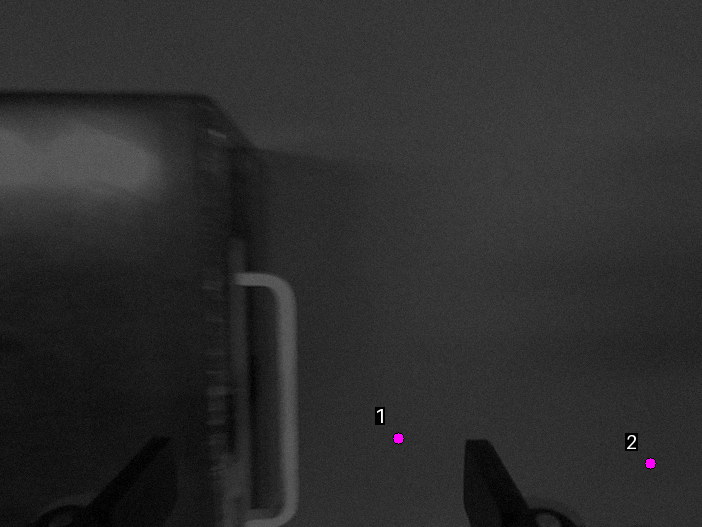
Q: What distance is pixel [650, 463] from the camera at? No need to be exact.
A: ~491 mm
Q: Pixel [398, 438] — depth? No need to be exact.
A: ~474 mm
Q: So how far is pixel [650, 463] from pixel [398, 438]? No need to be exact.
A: ~263 mm
